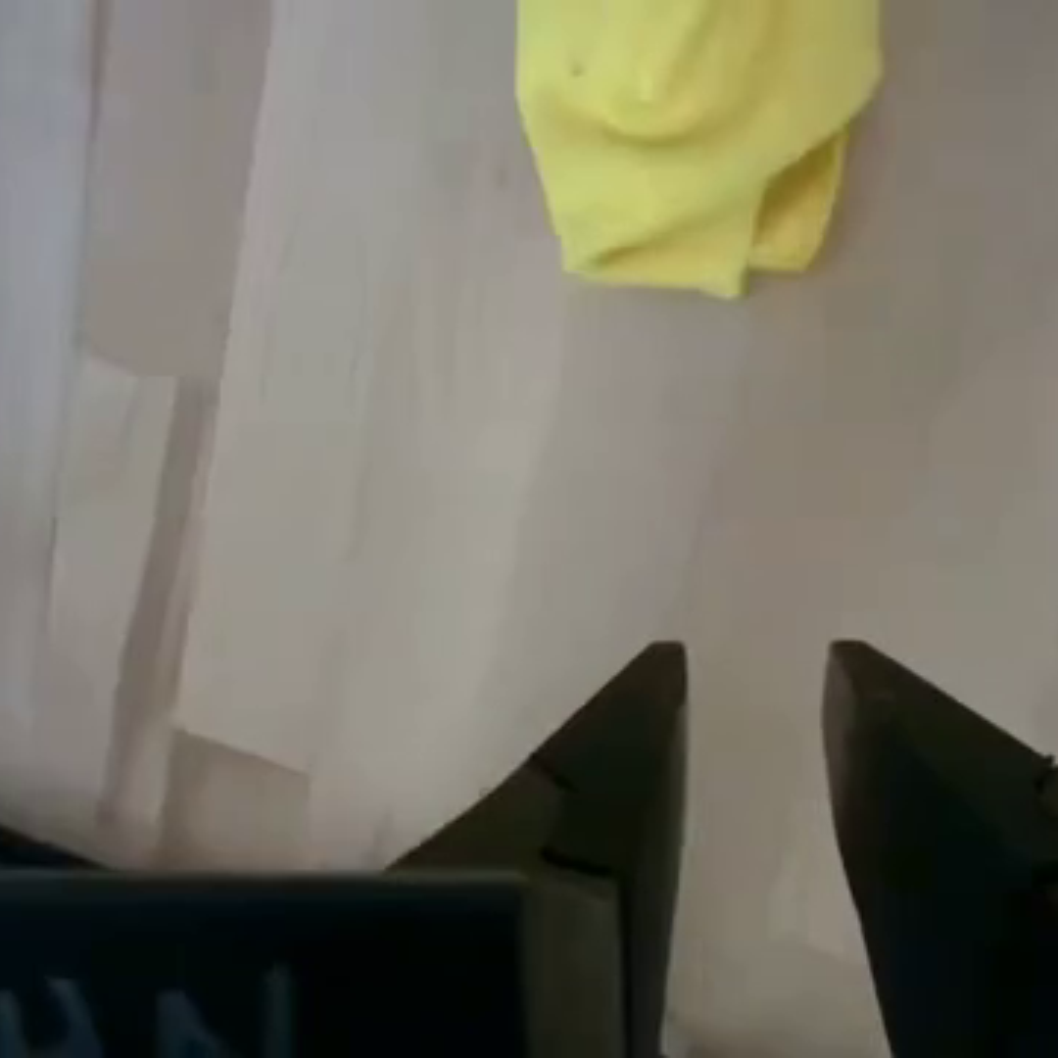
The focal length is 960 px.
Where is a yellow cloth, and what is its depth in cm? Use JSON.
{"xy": [692, 98], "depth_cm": 20.9}
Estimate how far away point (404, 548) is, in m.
0.263
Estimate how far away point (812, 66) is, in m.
0.206
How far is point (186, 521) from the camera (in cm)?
27.5
